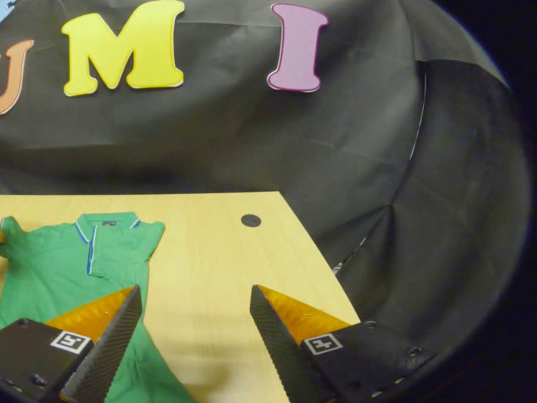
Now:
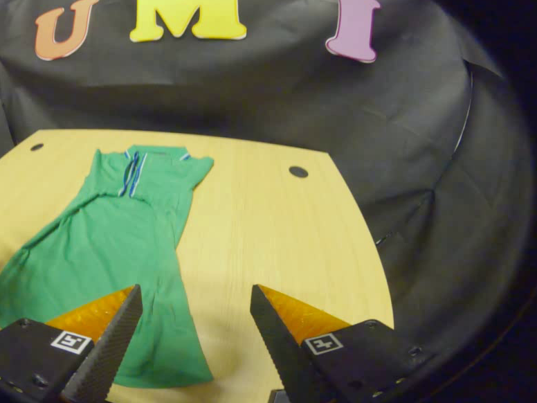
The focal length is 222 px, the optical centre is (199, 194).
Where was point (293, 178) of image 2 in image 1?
[247, 229]
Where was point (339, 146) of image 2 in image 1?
[289, 183]
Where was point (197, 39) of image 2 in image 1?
[133, 90]
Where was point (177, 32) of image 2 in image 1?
[112, 84]
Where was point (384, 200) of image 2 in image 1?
[341, 226]
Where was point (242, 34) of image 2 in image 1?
[179, 80]
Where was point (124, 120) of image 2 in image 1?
[69, 181]
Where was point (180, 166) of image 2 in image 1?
[132, 235]
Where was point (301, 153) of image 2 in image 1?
[252, 198]
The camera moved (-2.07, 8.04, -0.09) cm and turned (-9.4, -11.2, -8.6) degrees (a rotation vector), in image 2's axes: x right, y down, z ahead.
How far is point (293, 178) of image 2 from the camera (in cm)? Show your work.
In image 1: (247, 229)
Lens distortion: too large to triangulate
Estimated depth ≈ 52.3 cm
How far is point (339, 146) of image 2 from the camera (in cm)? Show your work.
In image 1: (289, 183)
Lens distortion: too large to triangulate
Estimated depth ≈ 59.7 cm
